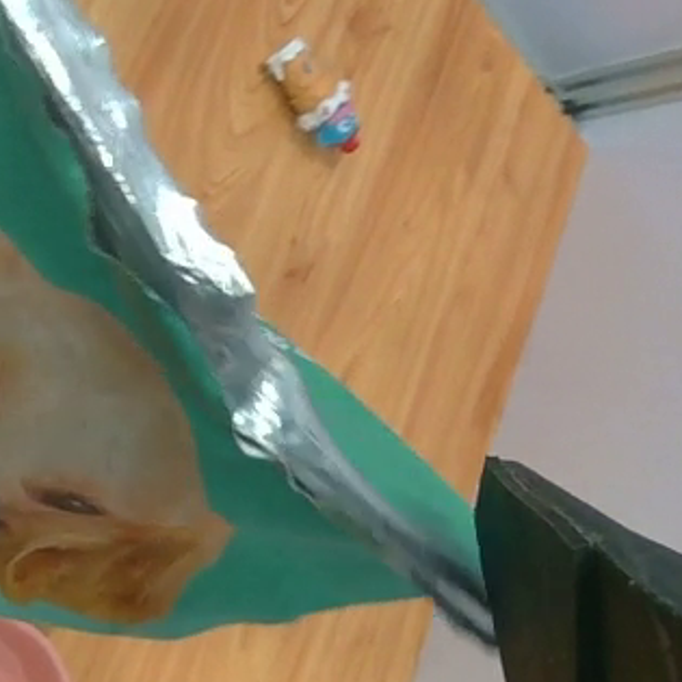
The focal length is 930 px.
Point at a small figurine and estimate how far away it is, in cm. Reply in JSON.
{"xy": [319, 92], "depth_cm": 57.1}
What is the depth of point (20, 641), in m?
0.435
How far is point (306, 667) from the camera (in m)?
0.607
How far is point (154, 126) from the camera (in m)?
0.528
